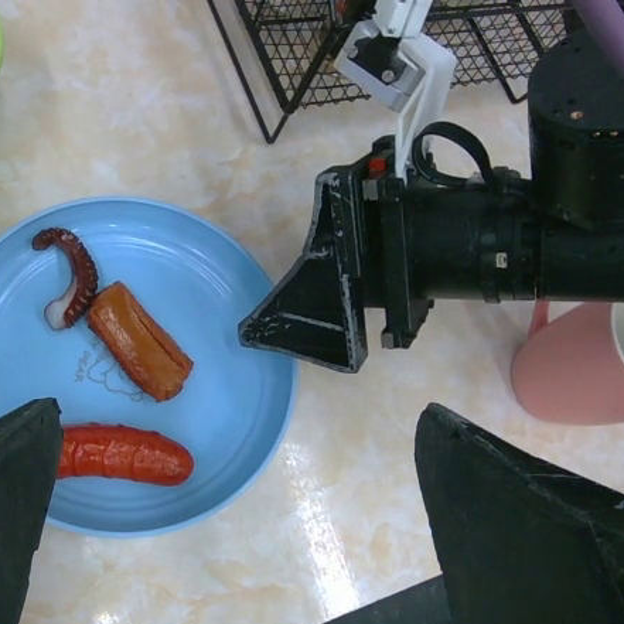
If the gripper drifted off the pink mug and ended up over the red sausage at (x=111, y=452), which way did it drift, left or right?
Left
Which way, left or right, is the wrong direction to pan the camera to centre the red sausage?
Right
Would the pink mug survive a crop that discards the left half of the image?
Yes
